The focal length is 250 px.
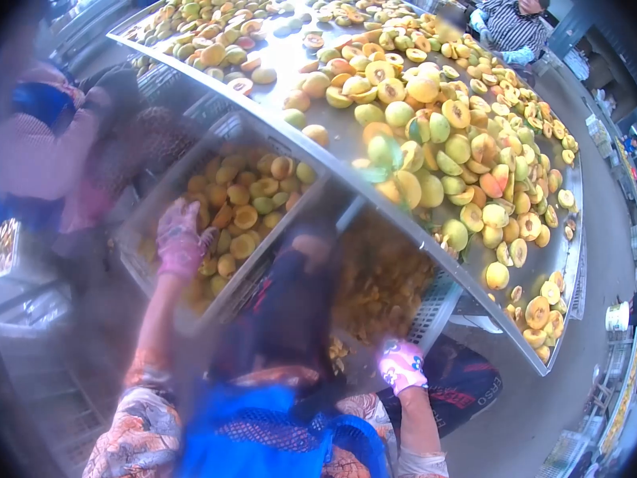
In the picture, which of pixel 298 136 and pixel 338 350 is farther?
pixel 338 350

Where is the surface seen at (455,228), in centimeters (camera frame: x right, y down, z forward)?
(24.7, -2.0, 39.4)

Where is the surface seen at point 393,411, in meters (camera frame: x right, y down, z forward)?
(0.134, 0.306, 0.340)

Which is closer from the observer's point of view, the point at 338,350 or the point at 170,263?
the point at 170,263

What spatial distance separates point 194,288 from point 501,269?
682 mm

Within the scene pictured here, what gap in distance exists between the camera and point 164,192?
0.547 meters

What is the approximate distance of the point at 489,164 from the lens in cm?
40.2

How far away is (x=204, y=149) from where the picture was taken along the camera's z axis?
611 mm

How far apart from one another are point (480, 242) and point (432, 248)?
0.166 m

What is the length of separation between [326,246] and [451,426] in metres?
0.393

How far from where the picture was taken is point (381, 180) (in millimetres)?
367

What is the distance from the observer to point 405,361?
0.354 metres

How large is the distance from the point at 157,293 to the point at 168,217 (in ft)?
0.467

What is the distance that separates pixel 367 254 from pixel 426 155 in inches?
13.89

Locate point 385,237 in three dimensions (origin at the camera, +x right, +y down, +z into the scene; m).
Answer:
(0.208, -0.004, 0.736)

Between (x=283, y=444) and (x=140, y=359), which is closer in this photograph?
(x=283, y=444)

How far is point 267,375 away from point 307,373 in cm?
6.6

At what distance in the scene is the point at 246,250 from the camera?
58.8cm

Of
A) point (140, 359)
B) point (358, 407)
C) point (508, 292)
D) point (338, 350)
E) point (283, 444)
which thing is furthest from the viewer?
point (338, 350)

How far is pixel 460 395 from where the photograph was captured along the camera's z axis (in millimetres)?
294

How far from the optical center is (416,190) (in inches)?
14.98

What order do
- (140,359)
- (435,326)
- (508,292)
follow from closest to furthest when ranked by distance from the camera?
(140,359), (508,292), (435,326)

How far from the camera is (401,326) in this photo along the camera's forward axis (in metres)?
0.613
